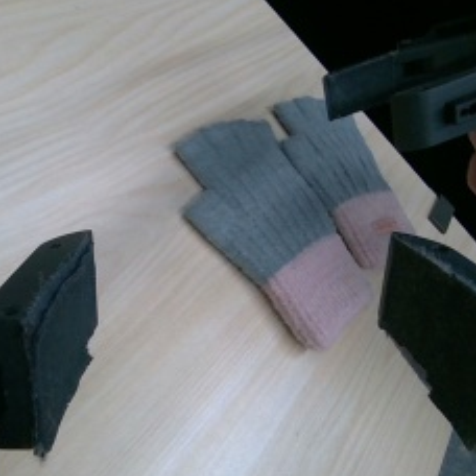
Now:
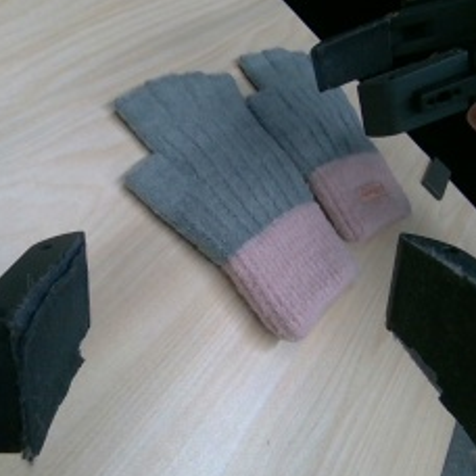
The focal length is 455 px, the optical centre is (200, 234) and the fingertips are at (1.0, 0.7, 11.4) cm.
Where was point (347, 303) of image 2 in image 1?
[363, 321]
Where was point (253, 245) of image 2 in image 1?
[288, 269]
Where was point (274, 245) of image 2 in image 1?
[305, 269]
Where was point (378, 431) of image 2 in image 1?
[387, 430]
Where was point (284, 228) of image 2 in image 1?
[313, 256]
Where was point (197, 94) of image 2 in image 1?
[241, 139]
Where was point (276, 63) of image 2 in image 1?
[305, 110]
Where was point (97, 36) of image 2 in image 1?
[159, 87]
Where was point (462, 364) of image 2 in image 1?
[450, 361]
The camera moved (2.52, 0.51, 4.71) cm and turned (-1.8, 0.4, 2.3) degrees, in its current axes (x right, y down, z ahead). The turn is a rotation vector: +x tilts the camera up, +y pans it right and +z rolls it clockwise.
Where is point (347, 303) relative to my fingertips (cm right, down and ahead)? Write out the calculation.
Match in image 1: (363, 321)
Lens distortion: small
Without the rotation = (363, 321) rotated by (1.8, -0.4, -2.3) degrees = (362, 300)
Shift in x = 362 - 347 = 15 px
Pixels from centre = 362 - 200 = 162 px
Depth = (focal length · move right - pixels from centre · move ahead) / shift = (455 · 2.52 - 162 · 4.71) / 15 = (1146.6 - 763.02) / 15 = 383.58 / 15 = 25.6 cm
Right of the camera = (x - centre x) · depth / focal length = (347 - 200) · 25.6 / 455 = 8.3 cm
Down from the camera = (y - centre y) · depth / focal length = (303 - 234) · 25.6 / 455 = 3.9 cm
From the fingertips = (right, down, depth) - fingertips = (8.3, 3.9, 25.6) - (1.0, 0.7, 11.4) = (7.3, 3.2, 14.2) cm
Between the fingers? no
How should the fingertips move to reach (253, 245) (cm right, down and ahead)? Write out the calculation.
Match in image 1: (288, 269)
Lens distortion: small
Without the rotation = (288, 269) rotated by (1.8, -0.4, -2.3) degrees = (286, 251)
Shift in x = 286 - 253 = 33 px
Pixels from centre = 286 - 200 = 86 px
Depth = (focal length · move right - pixels from centre · move ahead) / shift = (455 · 2.52 - 86 · 4.71) / 33 = (1146.6 - 405.06) / 33 = 741.54 / 33 = 22.5 cm
Right of the camera = (x - centre x) · depth / focal length = (253 - 200) · 22.5 / 455 = 2.6 cm
Down from the camera = (y - centre y) · depth / focal length = (245 - 234) · 22.5 / 455 = 0.5 cm
From the fingertips = (right, down, depth) - fingertips = (2.6, 0.5, 22.5) - (1.0, 0.7, 11.4) = (1.6, -0.2, 11.1) cm
Between the fingers? no
